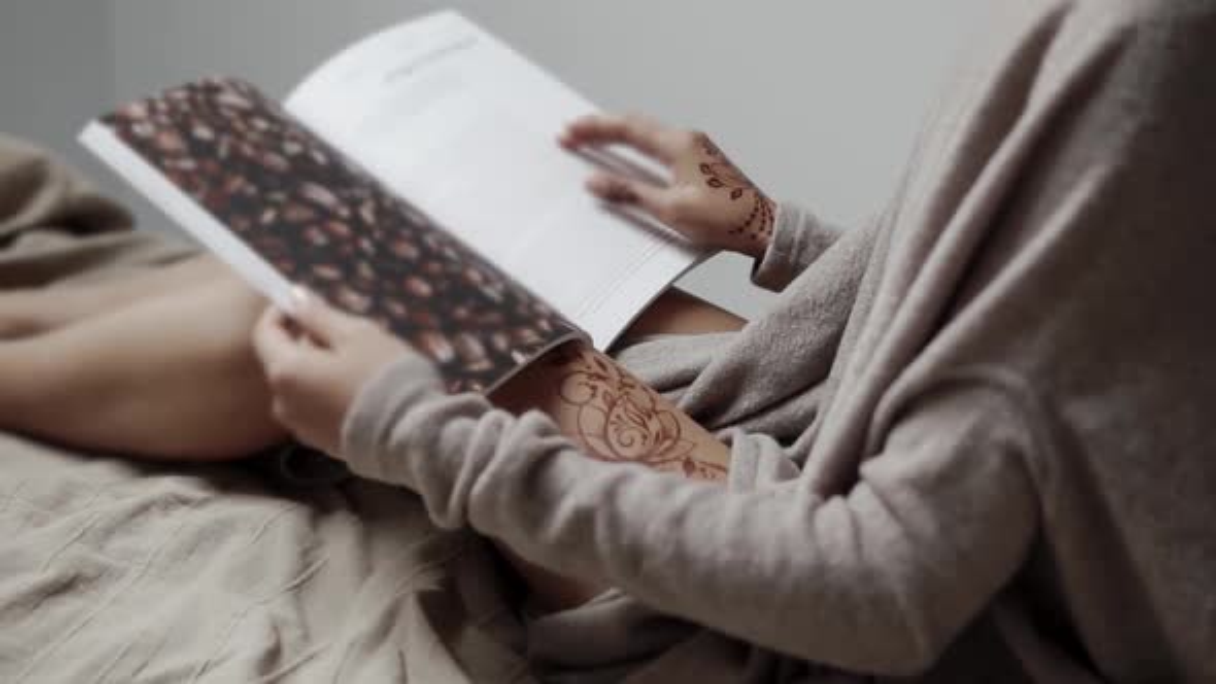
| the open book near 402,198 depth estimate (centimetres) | 102 |
